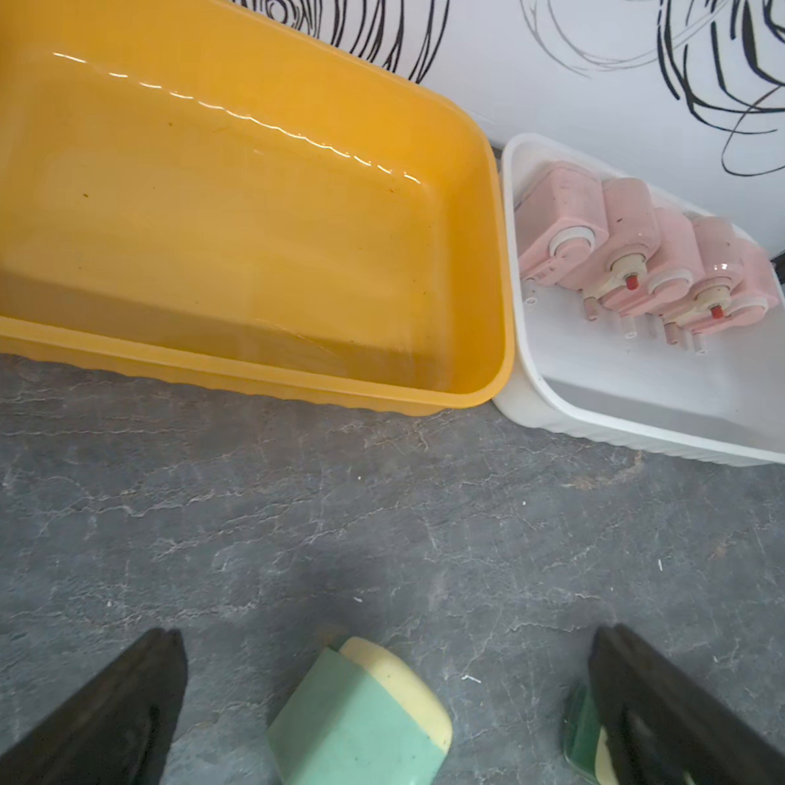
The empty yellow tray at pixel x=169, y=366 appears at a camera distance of twenty-one centimetres.
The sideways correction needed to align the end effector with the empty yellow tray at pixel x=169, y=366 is ten centimetres to the left.
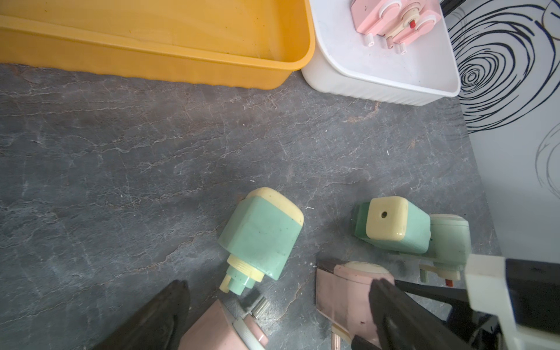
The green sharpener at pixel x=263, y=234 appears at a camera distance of seventeen centimetres.
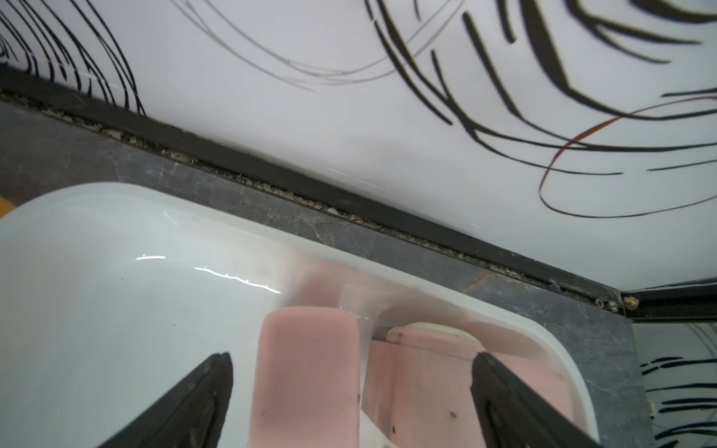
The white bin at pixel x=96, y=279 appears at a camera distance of sixteen centimetres.
